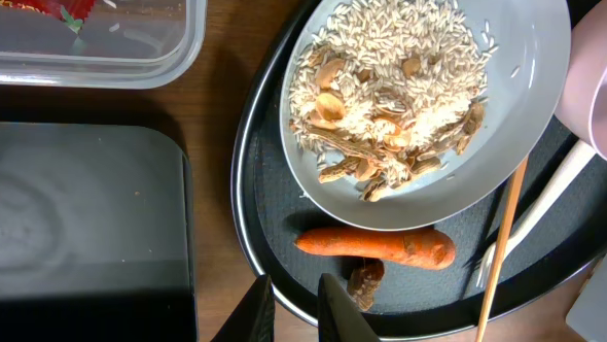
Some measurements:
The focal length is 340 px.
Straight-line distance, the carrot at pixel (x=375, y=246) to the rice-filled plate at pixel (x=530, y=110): 144 millimetres.
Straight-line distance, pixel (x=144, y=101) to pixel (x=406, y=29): 159 millimetres.
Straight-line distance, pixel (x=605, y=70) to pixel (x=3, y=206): 368 millimetres.
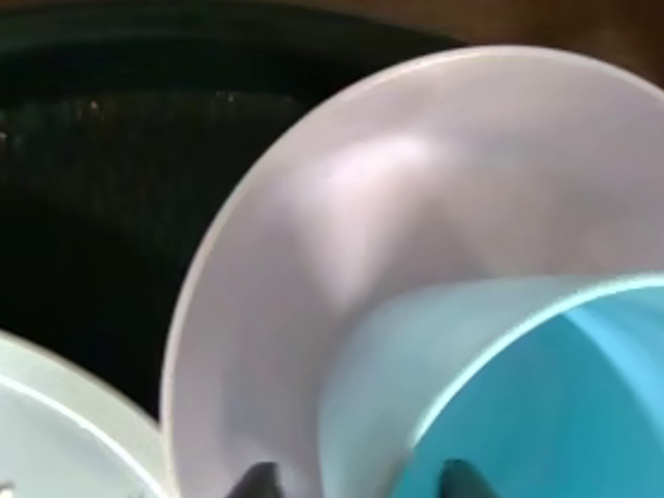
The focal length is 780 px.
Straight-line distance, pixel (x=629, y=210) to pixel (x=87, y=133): 113 millimetres.
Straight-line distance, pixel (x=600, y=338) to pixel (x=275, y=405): 59 millimetres.
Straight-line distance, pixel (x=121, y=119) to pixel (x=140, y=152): 8 millimetres.
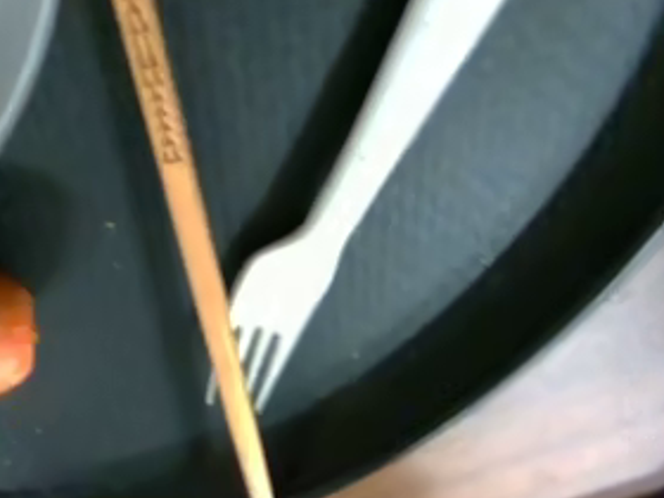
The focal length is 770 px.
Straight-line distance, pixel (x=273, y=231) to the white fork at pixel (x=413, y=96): 49 millimetres.
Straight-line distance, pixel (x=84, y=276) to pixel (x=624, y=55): 146 millimetres.
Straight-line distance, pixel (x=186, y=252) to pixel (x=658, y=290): 171 millimetres.
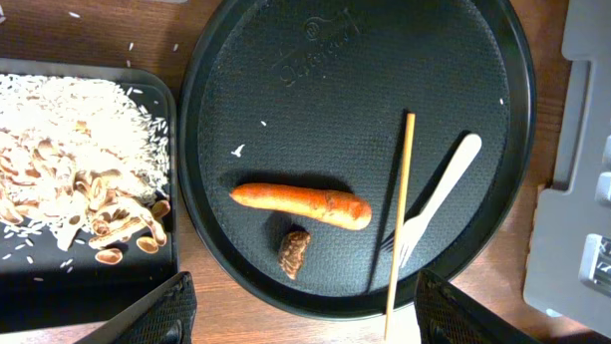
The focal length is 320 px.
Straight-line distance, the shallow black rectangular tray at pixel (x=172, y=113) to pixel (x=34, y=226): 139 millimetres.
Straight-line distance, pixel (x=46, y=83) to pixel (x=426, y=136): 324 millimetres.
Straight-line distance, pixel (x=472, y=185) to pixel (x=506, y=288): 170 millimetres.
